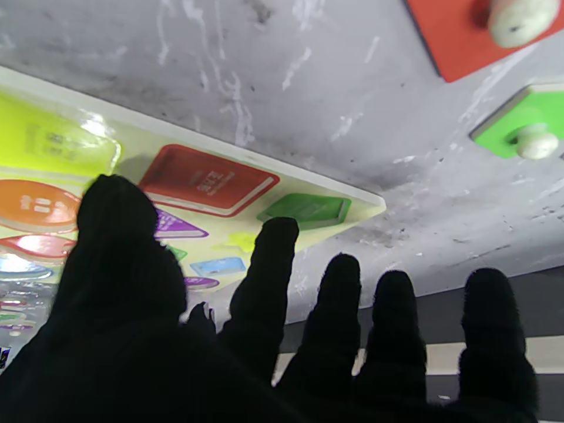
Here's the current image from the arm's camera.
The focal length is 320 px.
Tell me how far it is between the surface at 218,177 and the surface at 324,160. Use cm. No need to be exact. Leave out the unit.
Answer:
5
i need the depth for the surface at 534,77
Use cm. No need to be exact. Leave out the unit.
Answer:
10
does the surface at 152,41 exceed 4 centimetres in distance from the camera
Answer:
yep
Looking at this photo, what's the depth of the surface at 324,160 (cm)? No need to be exact. Leave out the unit.
Answer:
14
Tell me whether the surface at 218,177 is closer to the camera than the surface at 98,22.
Answer:
nope
